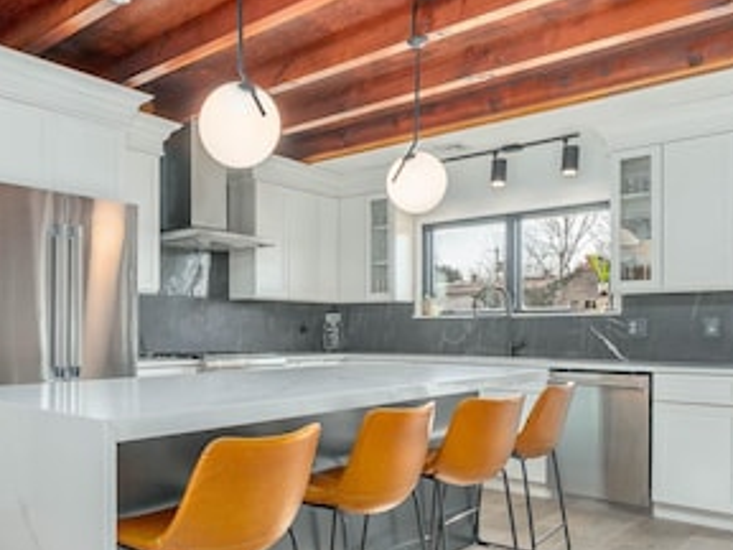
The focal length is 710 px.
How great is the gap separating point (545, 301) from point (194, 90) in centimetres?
297

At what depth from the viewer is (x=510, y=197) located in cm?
563

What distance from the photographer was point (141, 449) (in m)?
1.93

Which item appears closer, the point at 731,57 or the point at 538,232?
the point at 731,57

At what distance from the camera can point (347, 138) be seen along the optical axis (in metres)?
5.57

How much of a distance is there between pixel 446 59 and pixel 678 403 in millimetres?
2384

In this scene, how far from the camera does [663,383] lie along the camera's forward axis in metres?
4.33

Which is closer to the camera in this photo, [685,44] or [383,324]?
[685,44]

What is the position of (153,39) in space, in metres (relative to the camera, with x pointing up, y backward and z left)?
(1.25, -3.78, 1.15)

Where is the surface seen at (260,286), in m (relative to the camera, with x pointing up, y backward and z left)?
(-0.10, -5.52, 0.86)

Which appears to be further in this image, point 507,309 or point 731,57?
point 507,309

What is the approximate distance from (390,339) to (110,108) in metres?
3.25

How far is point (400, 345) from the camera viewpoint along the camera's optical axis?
244 inches

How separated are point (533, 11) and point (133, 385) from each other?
8.70 feet

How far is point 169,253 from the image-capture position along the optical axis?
531cm

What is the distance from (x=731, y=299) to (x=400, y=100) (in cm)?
241

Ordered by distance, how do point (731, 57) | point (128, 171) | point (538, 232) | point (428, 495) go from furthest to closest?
point (538, 232)
point (128, 171)
point (731, 57)
point (428, 495)

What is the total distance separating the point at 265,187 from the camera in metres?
5.58

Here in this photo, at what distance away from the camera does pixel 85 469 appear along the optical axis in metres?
1.45

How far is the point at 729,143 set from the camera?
4.48m

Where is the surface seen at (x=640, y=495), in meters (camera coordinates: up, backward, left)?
(-1.33, -4.34, -1.61)

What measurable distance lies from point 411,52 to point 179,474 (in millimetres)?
2827

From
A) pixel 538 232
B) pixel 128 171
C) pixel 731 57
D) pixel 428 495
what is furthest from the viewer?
pixel 538 232
